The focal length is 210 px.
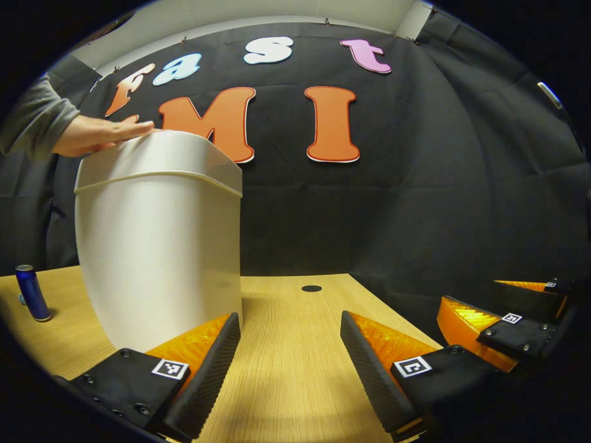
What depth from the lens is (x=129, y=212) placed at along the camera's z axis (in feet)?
0.495

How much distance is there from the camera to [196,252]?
0.599 feet

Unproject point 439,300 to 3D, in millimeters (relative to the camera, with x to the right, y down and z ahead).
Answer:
(514, 314, 556)

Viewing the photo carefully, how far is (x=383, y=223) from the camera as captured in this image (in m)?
0.631

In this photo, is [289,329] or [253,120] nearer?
[289,329]

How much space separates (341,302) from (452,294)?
0.460m

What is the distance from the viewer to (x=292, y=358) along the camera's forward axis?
8.97 inches

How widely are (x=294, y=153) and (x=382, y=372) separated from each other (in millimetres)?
619

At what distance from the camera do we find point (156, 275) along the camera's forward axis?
0.154 m

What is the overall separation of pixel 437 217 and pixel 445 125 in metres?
0.349

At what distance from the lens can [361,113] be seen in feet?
1.904

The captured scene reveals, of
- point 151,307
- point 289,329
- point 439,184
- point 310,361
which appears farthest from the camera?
point 439,184

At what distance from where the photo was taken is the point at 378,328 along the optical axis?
0.111 meters

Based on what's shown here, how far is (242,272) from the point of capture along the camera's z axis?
0.654m

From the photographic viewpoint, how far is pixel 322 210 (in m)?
0.632

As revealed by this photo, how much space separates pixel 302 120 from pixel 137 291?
63.7 centimetres

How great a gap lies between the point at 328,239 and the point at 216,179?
0.488 m

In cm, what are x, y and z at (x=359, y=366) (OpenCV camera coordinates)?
(3.9, 9.5, 8.8)

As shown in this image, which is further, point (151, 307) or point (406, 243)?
point (406, 243)

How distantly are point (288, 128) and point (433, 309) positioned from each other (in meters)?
0.864

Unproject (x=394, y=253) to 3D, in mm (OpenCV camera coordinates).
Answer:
(327, 118, 622)

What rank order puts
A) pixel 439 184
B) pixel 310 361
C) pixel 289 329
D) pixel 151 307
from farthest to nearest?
pixel 439 184 → pixel 289 329 → pixel 310 361 → pixel 151 307
